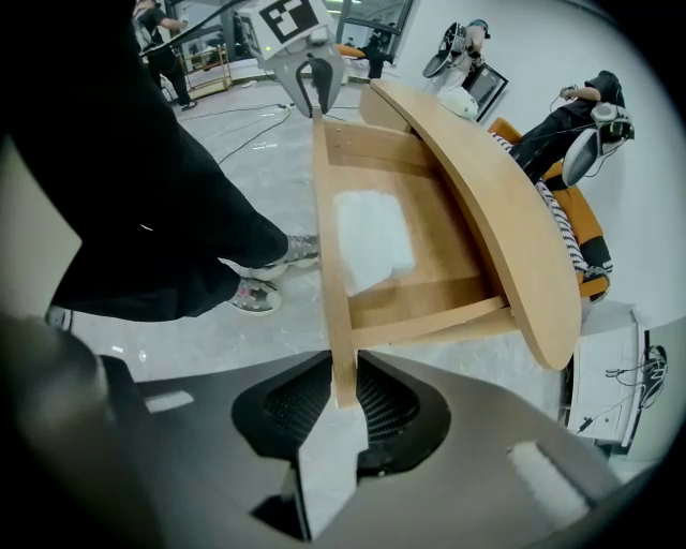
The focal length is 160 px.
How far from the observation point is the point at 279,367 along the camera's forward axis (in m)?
0.07

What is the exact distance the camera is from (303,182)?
67.2 centimetres

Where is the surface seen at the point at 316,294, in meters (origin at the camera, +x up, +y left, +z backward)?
(-0.073, 0.090, -0.525)

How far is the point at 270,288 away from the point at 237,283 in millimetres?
99

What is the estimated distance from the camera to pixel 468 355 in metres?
0.53

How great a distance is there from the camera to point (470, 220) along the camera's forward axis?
254 mm

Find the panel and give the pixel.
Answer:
[344,395]

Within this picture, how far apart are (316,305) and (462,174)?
0.49 metres

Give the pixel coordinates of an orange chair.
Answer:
(579,213)

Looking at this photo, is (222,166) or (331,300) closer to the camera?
(331,300)

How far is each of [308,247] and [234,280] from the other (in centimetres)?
24.3

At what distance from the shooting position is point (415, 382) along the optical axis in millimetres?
62

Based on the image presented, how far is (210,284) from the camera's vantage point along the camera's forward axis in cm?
30.6

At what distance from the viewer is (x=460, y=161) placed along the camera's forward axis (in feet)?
0.60

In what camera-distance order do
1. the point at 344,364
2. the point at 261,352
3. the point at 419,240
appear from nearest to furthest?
the point at 344,364 → the point at 419,240 → the point at 261,352

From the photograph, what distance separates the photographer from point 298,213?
61.2 centimetres

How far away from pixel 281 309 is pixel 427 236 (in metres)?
0.46

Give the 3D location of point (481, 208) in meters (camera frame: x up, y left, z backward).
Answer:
(0.076, -0.164, -0.150)

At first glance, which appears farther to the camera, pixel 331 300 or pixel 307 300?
pixel 307 300
